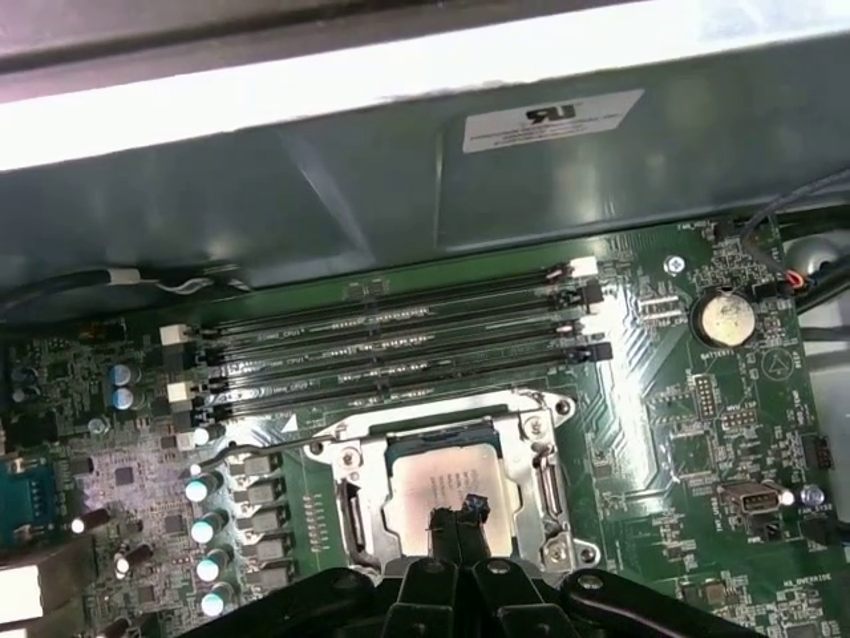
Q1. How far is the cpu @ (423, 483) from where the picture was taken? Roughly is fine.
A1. About 19 centimeters from the camera.

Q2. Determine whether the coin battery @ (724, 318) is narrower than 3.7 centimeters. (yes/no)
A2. yes

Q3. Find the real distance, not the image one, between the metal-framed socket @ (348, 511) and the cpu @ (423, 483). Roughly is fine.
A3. Best guess: 3 centimeters.

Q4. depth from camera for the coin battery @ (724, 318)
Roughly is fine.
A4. About 20 centimeters.

